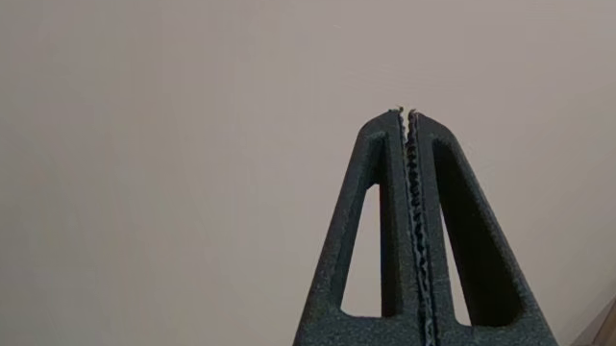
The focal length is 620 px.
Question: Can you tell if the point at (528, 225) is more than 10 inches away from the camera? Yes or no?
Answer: Yes

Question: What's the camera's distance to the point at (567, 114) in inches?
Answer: 20.1

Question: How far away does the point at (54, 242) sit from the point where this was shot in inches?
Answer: 20.5

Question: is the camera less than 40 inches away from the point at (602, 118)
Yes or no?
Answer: Yes

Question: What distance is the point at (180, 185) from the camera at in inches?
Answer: 19.6

